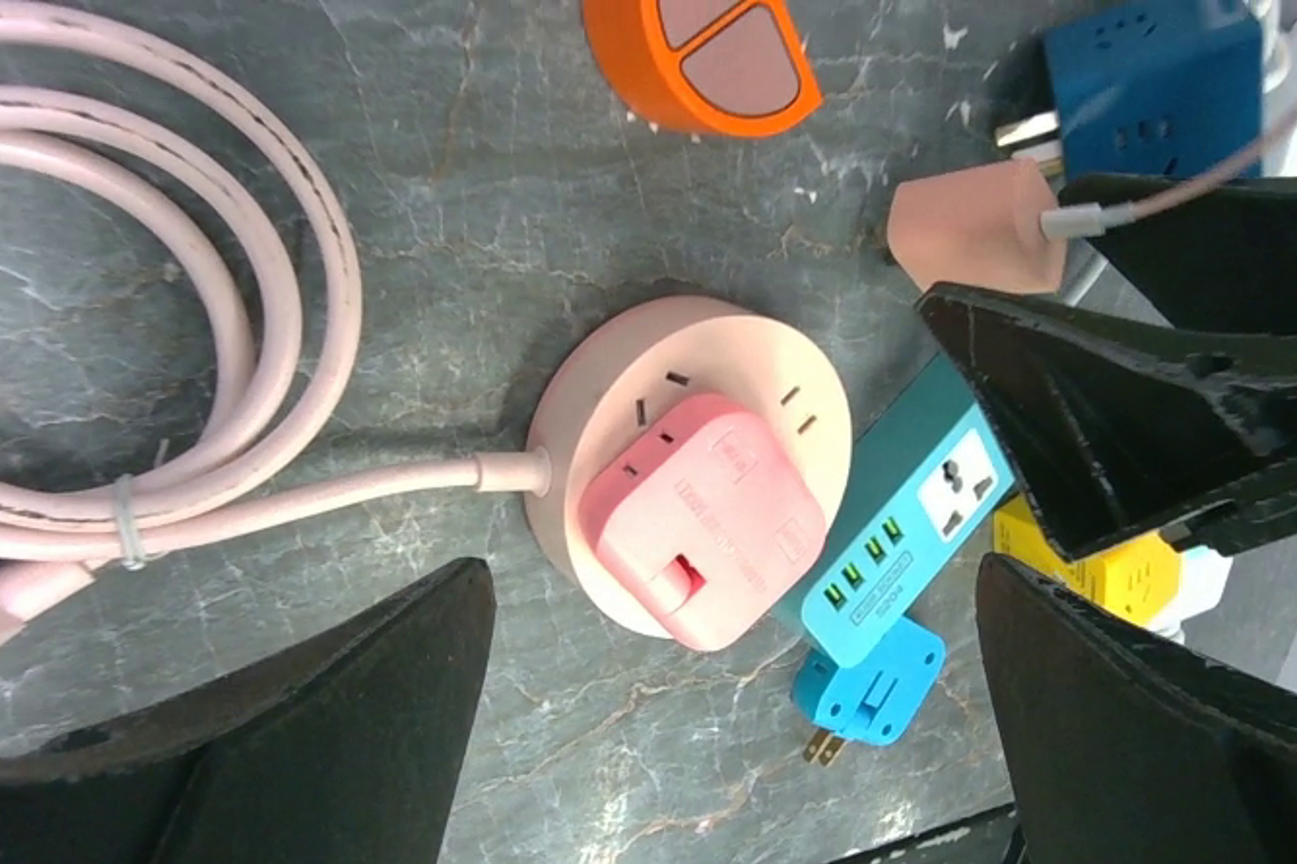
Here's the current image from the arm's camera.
If a scanner moves across this frame right to left, which of the blue adapter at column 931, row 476 or the socket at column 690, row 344 gets scanned earlier?
the blue adapter
In a mirrored, selfie-style preview of this shot, which way from the blue adapter is the socket: left or right?
right
If this photo were rotated 180 degrees, which would then sit nearer the top edge, the socket or the blue adapter?
the blue adapter
Which of the socket or the pink plug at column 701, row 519 leaves more empty space between itself and the top of the image?
the pink plug
